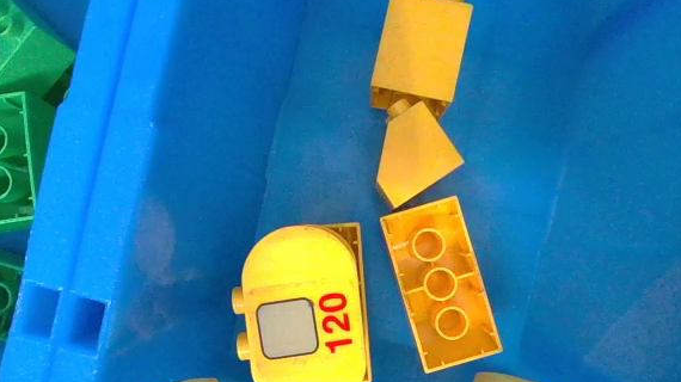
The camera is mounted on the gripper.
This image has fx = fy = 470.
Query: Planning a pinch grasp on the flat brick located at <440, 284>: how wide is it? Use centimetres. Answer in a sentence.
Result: To fit around the flat brick located at <440, 284>, the fingers should spread 3.1 cm.
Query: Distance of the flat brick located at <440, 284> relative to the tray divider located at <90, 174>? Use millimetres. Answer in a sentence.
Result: The estimated distance from the flat brick located at <440, 284> to the tray divider located at <90, 174> is 129 mm.
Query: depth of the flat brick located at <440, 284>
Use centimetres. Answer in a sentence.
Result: The flat brick located at <440, 284> sits 18.4 cm from the camera.
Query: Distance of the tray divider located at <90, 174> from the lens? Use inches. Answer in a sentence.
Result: From where the picture was taken, the tray divider located at <90, 174> is about 4.0 in away.
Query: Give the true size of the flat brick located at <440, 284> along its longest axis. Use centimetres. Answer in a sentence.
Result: The longest side of the flat brick located at <440, 284> is approximately 6.4 cm.
